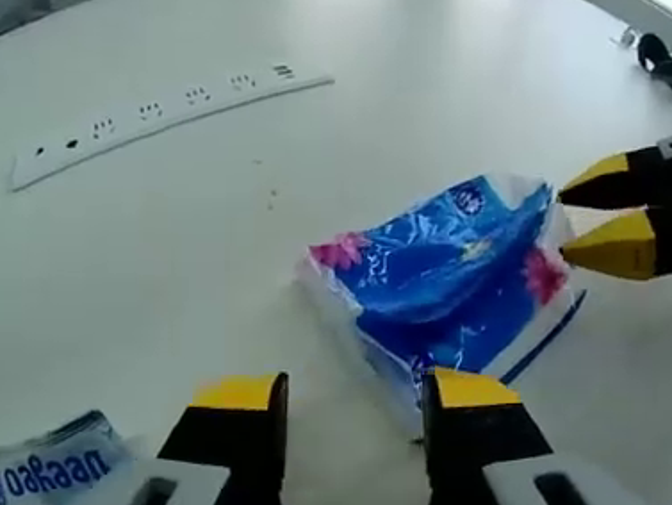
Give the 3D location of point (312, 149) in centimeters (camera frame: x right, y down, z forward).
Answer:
(-1.6, -7.0, 25.0)

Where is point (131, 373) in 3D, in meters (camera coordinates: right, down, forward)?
(-0.093, 0.057, 0.149)

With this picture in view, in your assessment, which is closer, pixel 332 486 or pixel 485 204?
pixel 332 486

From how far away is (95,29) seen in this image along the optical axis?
0.394m

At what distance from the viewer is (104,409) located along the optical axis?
0.446ft

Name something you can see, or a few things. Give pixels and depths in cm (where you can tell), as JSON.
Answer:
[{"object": "long white power strip", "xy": [164, 109], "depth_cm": 26.9}, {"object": "blue tissue pack", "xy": [450, 275], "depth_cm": 16.0}, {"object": "large white round table", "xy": [450, 43], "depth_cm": 40.4}, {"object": "smaller blue-and-white packet", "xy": [45, 471]}]

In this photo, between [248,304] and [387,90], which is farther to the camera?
[387,90]

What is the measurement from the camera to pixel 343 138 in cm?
26.0

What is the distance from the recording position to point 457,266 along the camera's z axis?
167 millimetres

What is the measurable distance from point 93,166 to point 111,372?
6.11 inches

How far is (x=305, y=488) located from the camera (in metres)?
0.129

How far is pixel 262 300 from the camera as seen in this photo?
17.9 centimetres

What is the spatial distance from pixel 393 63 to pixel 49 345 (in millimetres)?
373

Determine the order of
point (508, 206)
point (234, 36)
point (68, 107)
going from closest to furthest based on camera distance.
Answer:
point (508, 206)
point (68, 107)
point (234, 36)

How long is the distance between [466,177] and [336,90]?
13.7cm

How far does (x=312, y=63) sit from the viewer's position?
33.1cm

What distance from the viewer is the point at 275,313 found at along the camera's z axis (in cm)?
17.6

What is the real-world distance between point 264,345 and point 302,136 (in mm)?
155
